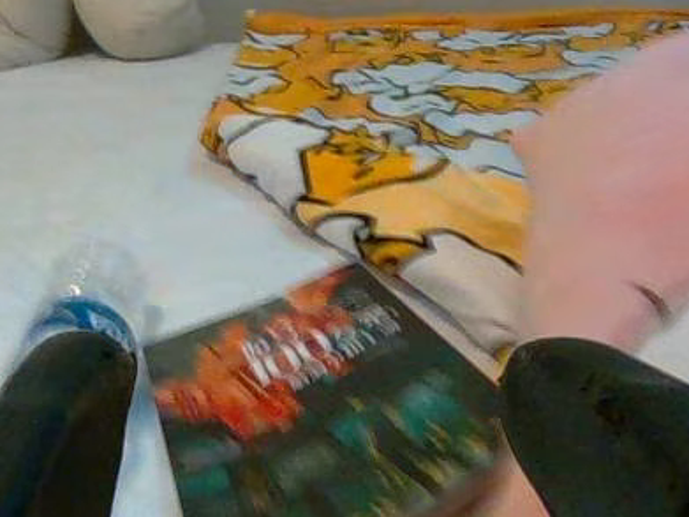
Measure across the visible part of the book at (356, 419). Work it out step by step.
Physical span ≈ 14.0 cm
Edge pixels: (179, 488), (482, 372)
Span in pixels = √((482 − 179)² + (488 − 372)²) = 324 px
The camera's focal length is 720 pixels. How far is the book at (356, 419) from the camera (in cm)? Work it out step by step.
Distance = focal length × physical span ÷ span in pixels = 720 × 14.0 ÷ 324 = 31.1 cm
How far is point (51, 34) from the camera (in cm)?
114.9
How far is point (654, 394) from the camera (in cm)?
7.6
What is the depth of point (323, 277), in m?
0.425
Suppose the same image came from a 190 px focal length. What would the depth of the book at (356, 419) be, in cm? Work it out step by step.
Distance = focal length × physical span ÷ span in pixels = 190 × 14.0 ÷ 324 = 8.2 cm
